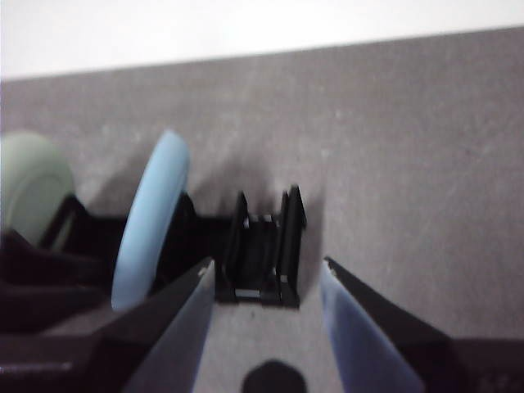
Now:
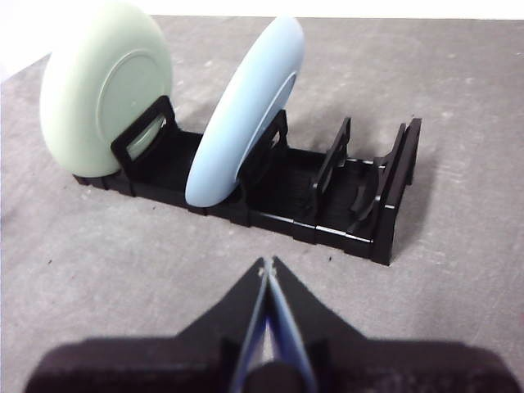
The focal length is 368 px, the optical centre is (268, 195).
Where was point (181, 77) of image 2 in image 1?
[80, 149]
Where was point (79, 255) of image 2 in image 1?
hidden
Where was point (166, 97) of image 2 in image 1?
[72, 197]
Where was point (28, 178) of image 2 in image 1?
out of view
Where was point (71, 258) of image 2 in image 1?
hidden
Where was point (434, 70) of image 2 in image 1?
[309, 107]
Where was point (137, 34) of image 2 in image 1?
[28, 160]
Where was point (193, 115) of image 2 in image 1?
[103, 192]
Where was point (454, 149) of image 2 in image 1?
[334, 186]
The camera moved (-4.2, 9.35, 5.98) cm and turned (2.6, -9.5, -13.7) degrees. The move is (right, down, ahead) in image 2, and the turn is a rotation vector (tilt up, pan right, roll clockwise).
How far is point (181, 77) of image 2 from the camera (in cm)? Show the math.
Same point in image 1: (80, 149)
Lens distortion: small
Without the rotation = (80, 149) rotated by (-2.6, 9.5, 13.7) degrees = (165, 135)
Disparity in y = 135 - 77 = 58 px
Pixels from centre = 135 - 195 = -60 px
Depth = (focal length * move down - pixels from centre * move ahead) / disparity = (368 * 9.35 - (-60) * 5.98) / 58 = (3440.8 - (-358.8)) / 58 = 3799.6 / 58 = 65.5 cm
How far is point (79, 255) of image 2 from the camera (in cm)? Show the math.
Same point in image 1: hidden, so can't triangulate
Depth ~ 40.1 cm
